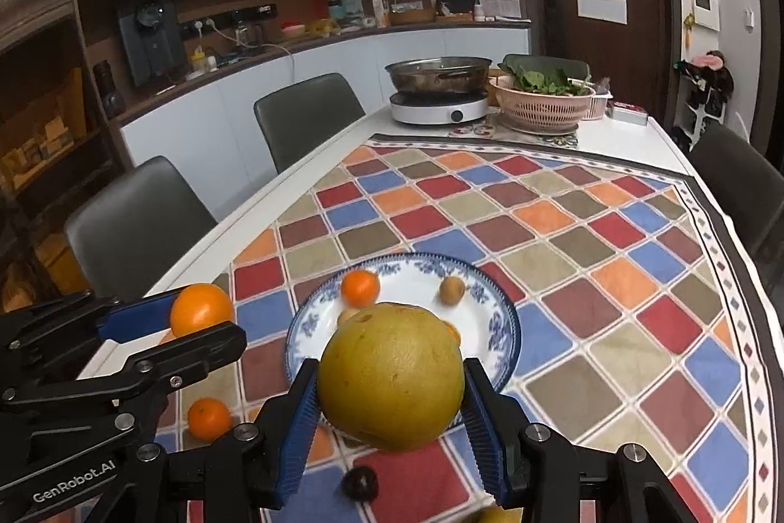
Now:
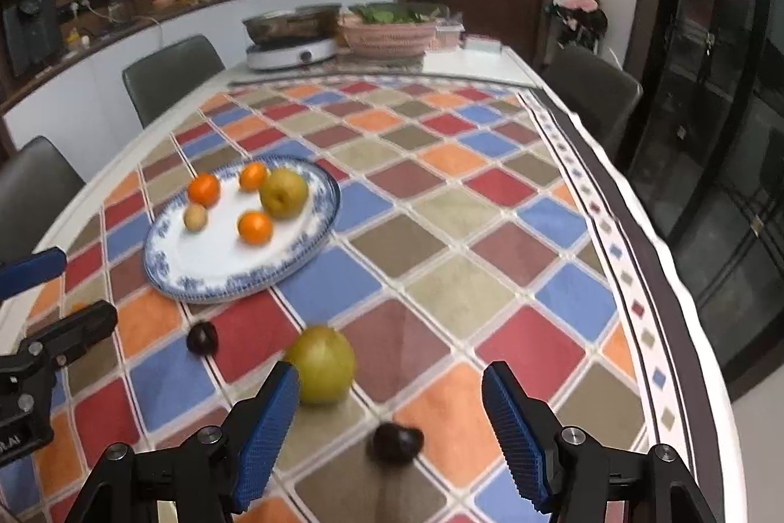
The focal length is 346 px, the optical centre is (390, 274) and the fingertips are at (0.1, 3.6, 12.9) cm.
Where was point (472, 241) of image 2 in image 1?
[643, 397]
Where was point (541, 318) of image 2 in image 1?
[689, 489]
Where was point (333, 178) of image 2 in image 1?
[510, 300]
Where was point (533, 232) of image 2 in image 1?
[696, 384]
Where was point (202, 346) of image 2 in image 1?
[361, 494]
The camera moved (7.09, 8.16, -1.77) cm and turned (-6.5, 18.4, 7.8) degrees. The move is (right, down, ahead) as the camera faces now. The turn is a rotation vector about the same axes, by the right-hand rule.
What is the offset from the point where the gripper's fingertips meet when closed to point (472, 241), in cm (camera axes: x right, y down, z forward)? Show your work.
Match in image 1: (643, 397)
Lens distortion: too large to triangulate
Depth by eye ≈ 30.9 cm
Right of the camera = (x - centre x) × depth / focal length = (472 - 390) × 30.9 / 346 = 7.3 cm
Down from the camera = (y - centre y) × depth / focal length = (241 - 274) × 30.9 / 346 = -2.9 cm
Offset = (right, down, depth) - fingertips = (7.3, -2.9, 30.9) - (0.1, 3.6, 12.9) = (7.2, -6.5, 18.0) cm
If I closed now, would that point be between the fingertips? no
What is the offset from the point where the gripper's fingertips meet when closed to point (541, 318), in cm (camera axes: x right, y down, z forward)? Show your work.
Match in image 1: (689, 489)
Lens distortion: too large to triangulate
Depth by eye ≈ 25.4 cm
Right of the camera ≈ 12.0 cm
Down from the camera ≈ 3.5 cm
Offset = (right, down, depth) - fingertips = (12.0, 3.5, 25.4) - (0.1, 3.6, 12.9) = (11.9, -0.1, 12.5) cm
If I closed now, would that point be between the fingertips? no
